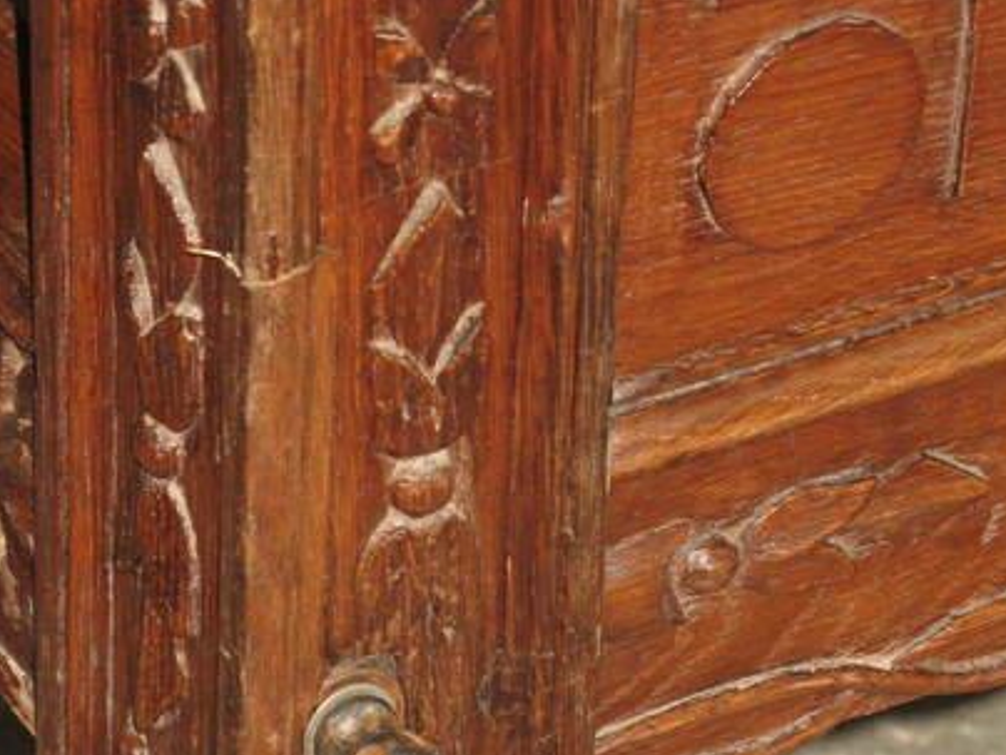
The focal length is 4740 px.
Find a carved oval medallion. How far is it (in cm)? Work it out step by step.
Location: (813, 133)
Edge pixels: (720, 227), (905, 38)
Size in pixels = sqrt((905 - 720)^2 + (227 - 38)^2) = 264 px
Actual size ≈ 5.8 cm
Distance = focal length * actual size / size in pixels = 4740 * 5.8 / 264 = 104.1 cm
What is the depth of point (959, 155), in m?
1.07
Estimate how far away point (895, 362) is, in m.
1.09
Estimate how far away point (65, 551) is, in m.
1.08
